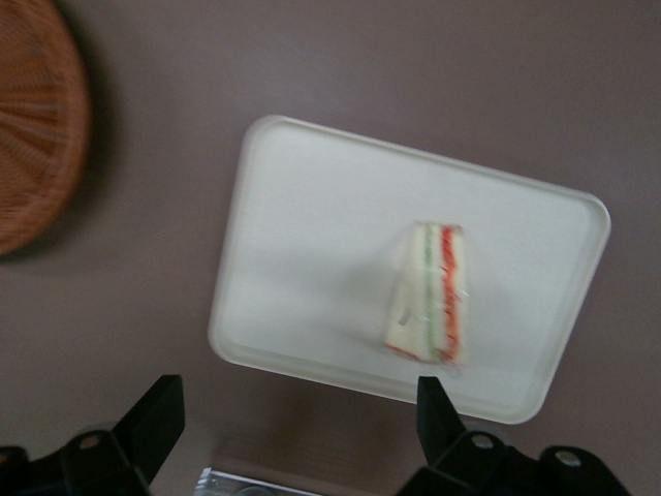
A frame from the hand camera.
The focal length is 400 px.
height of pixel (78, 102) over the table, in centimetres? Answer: about 5.4 centimeters
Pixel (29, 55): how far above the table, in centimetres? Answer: about 1.6 centimeters
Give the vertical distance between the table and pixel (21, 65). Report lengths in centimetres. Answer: about 1.5 centimeters
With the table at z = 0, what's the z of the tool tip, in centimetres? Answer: about 26.5 centimeters
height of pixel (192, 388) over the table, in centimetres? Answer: about 0.0 centimeters
